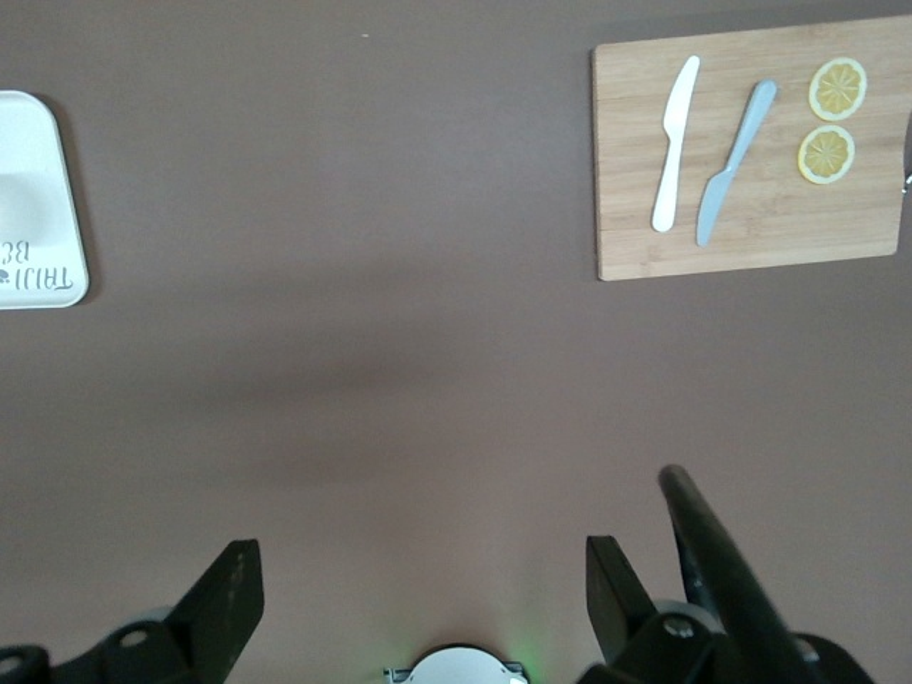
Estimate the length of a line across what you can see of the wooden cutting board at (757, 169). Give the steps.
True span ≈ 24.0 cm
Endpoints: (745, 32), (766, 266)
Apparent span = √((766 − 745)² + (266 − 32)²) = 235 px
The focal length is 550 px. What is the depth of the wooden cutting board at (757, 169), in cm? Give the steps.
Depth = focal length × true span / apparent span = 550 × 24.0 / 235 = 56.2 cm
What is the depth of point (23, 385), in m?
0.634
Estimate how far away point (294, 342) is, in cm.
62.9
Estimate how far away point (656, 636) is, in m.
0.101
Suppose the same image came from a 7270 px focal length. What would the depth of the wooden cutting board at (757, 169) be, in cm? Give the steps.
Depth = focal length × true span / apparent span = 7270 × 24.0 / 235 = 742.5 cm
